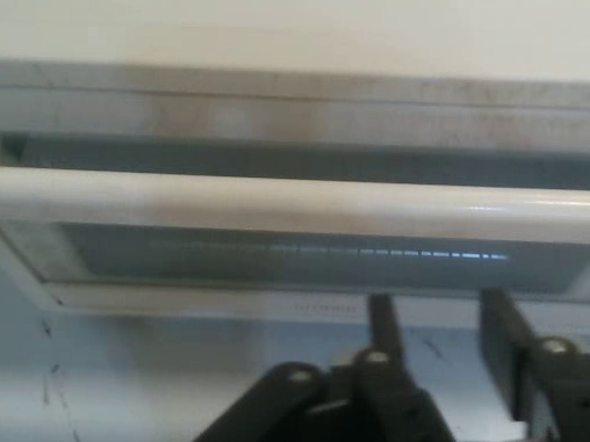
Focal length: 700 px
### So which is further, the spot at 105,56 or the spot at 179,363?
[a] the spot at 105,56 [b] the spot at 179,363
b

### What is the distance between the camera and the spot at 349,339?
[a] 0.158 metres [b] 0.538 metres [c] 0.291 metres [d] 0.992 metres
b

### What is the depth value of the spot at 268,7?
[a] 0.165 metres [b] 0.300 metres
b

### Tell me the distance from the camera to the spot at 155,143.
[a] 0.331 metres [b] 0.160 metres [c] 0.078 metres [d] 0.684 metres
a

### Checking: how far is the spot at 204,205 from my camera right now?
[a] 0.273 metres [b] 0.162 metres
a

